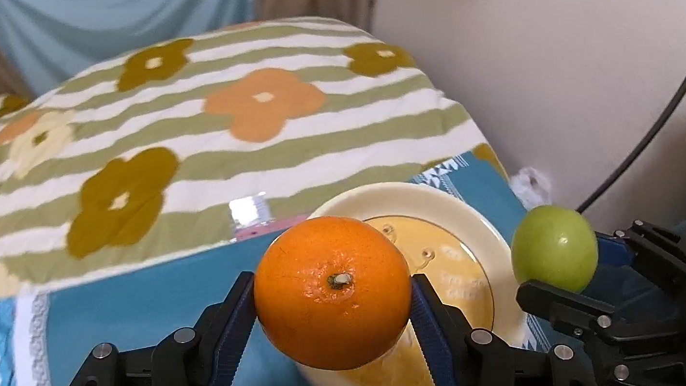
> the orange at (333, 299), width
roughly 5.6 centimetres
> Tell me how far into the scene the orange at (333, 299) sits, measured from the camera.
roughly 8.7 centimetres
